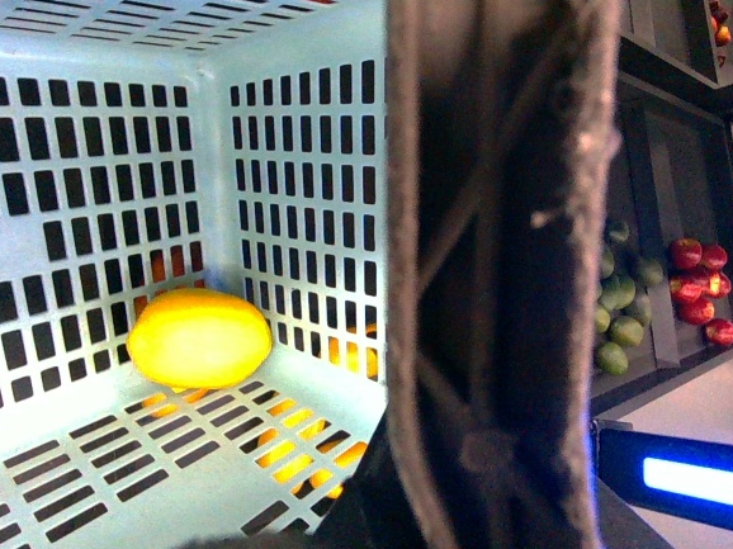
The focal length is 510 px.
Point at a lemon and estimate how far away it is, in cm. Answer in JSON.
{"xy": [202, 336], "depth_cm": 27.9}
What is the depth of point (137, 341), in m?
0.276
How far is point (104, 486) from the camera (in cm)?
23.8
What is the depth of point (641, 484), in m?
0.342
